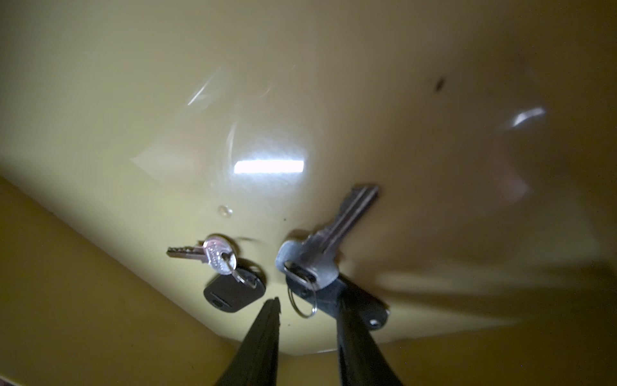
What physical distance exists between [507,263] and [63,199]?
0.630 ft

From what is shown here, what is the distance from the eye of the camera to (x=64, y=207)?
11.3 cm

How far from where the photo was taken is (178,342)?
0.439 feet

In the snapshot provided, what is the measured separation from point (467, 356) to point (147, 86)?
5.65 inches

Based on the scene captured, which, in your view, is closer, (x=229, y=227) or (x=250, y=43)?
(x=250, y=43)

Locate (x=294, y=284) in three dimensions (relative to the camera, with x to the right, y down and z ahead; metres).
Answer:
(-0.004, 0.040, 0.096)

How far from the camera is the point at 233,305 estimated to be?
12.1 centimetres

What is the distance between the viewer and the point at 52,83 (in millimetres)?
74

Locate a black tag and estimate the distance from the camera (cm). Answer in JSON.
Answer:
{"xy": [233, 294], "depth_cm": 11.5}

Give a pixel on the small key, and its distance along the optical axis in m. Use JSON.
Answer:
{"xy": [214, 255], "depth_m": 0.102}

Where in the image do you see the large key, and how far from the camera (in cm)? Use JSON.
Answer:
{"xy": [325, 249], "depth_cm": 8.1}

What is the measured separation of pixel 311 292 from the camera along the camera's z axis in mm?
95

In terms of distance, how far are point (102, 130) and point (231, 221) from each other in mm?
56

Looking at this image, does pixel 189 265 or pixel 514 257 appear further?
pixel 189 265

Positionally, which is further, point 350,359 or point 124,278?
point 124,278

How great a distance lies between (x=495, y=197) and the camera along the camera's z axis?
0.060 meters

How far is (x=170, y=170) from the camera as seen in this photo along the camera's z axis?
84 millimetres

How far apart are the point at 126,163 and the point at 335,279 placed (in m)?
0.095

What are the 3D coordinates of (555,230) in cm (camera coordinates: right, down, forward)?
(7.1, 1.1, 6.1)

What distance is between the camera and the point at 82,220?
11.6 cm

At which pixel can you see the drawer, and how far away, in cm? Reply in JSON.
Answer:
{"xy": [300, 100], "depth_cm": 6.0}
